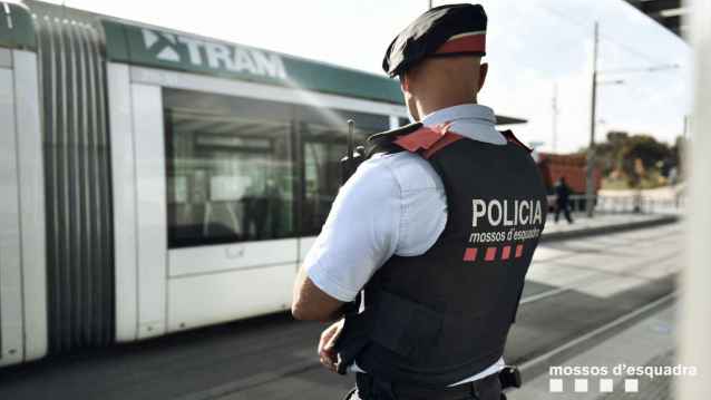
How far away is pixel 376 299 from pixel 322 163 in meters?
5.29

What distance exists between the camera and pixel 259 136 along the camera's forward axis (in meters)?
6.13

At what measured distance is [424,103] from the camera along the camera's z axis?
1540 millimetres

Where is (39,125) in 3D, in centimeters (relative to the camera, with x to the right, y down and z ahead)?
(-256, -60, 460)

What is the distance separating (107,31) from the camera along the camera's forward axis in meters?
5.01

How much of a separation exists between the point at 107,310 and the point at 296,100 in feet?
9.61

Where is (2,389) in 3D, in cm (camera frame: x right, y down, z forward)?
(-272, 146, 440)

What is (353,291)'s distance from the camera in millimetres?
1405

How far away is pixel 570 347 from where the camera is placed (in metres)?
5.67

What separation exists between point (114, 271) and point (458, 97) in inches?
171

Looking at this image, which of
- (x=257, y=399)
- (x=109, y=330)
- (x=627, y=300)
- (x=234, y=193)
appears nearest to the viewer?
(x=257, y=399)

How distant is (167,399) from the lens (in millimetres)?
4220

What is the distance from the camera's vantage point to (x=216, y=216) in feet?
19.0

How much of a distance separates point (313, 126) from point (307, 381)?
9.96ft

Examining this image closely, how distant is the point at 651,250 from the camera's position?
48.0 feet

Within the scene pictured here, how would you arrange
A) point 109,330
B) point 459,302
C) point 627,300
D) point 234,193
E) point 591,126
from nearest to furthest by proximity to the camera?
point 459,302 < point 109,330 < point 234,193 < point 627,300 < point 591,126

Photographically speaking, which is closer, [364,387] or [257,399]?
[364,387]

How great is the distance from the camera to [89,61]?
4995 millimetres

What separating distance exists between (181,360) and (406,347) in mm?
4223

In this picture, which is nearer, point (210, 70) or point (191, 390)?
point (191, 390)

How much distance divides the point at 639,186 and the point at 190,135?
77829mm

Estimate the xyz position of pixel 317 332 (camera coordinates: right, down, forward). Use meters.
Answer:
(-0.42, 1.45, 6.22)

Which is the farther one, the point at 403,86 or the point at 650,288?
the point at 650,288
